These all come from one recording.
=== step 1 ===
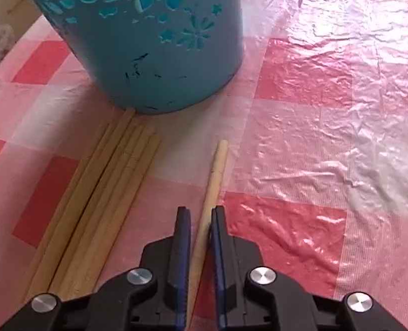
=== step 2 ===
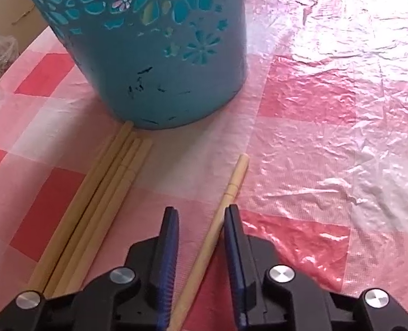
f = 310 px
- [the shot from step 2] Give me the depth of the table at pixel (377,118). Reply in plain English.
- Somewhere near 0.147 m.
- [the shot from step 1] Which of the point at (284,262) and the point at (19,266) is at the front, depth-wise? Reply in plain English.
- Should be the point at (284,262).
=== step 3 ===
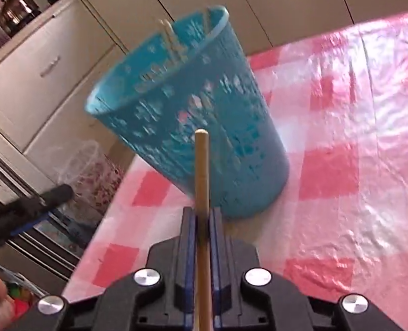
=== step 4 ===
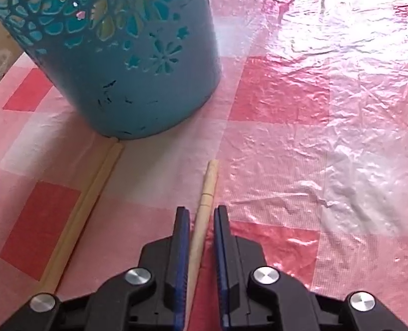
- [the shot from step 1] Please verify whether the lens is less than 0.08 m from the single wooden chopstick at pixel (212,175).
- No
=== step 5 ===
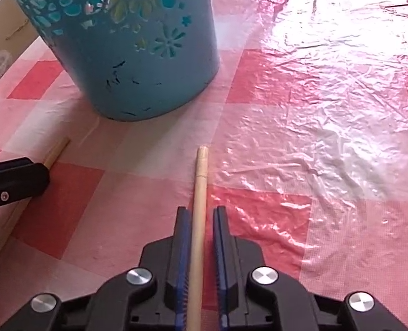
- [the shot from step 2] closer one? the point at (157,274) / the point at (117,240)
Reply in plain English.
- The nearer one is the point at (157,274).
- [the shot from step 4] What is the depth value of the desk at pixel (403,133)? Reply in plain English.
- I'd say 0.131 m.
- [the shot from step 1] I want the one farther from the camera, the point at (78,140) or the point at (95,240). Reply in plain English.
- It would be the point at (78,140).
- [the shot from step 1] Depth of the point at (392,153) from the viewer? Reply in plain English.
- Looks like 0.121 m.
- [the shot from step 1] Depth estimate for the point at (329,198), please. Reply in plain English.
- Looks like 0.118 m.
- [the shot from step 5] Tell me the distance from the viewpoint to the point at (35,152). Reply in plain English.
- 0.193 m from the camera.
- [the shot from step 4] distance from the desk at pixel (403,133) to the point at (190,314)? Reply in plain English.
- About 0.131 m apart.
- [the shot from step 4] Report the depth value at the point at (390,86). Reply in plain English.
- 0.149 m, roughly.
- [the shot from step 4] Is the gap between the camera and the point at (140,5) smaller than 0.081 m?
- No
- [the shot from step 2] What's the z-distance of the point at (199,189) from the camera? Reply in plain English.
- Approximately 0.147 m.
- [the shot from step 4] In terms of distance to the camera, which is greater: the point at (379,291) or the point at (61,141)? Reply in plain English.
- The point at (61,141) is farther.
